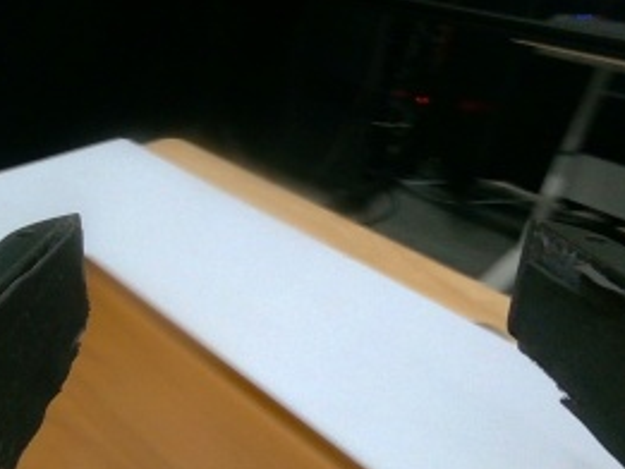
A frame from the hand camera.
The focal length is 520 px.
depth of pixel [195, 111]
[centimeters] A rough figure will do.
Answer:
164 cm, roughly.
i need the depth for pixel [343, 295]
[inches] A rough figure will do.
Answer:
About 20 in.
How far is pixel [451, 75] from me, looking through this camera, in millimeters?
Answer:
I'd say 2103 mm.
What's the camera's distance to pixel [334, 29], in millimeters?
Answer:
About 1696 mm from the camera.
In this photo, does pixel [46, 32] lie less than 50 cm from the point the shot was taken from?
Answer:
No
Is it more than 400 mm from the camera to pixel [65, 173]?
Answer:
Yes
